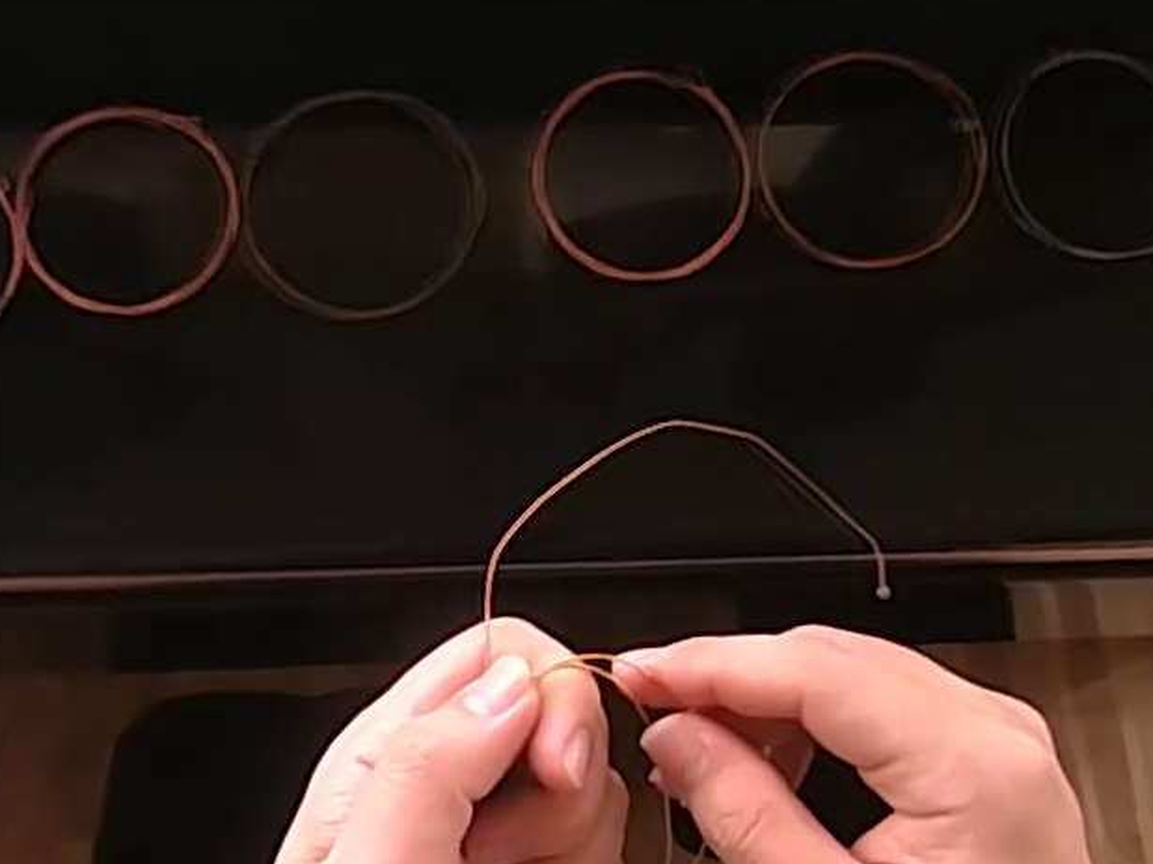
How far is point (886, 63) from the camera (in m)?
0.378
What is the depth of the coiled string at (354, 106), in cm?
36.9
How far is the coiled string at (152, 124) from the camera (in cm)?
36.8
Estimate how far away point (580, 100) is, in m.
0.369
